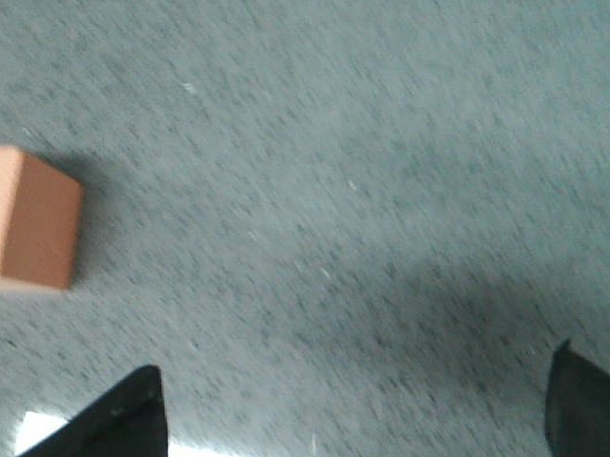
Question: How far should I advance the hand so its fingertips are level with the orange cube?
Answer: Around 0.156 metres

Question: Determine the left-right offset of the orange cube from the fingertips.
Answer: 0.150 metres left

